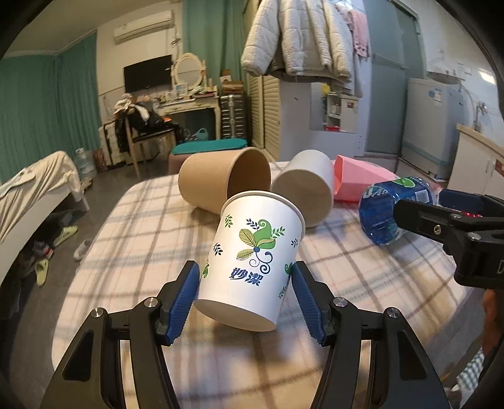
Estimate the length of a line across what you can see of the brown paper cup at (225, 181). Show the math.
Actual size: about 11.4 cm
Endpoints: (179, 187), (270, 176)
Apparent size = sqrt((270 - 179)^2 + (187 - 176)^2) = 92 px
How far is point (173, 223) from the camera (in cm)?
23.4
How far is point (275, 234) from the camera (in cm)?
11.0
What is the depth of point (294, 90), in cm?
96.7
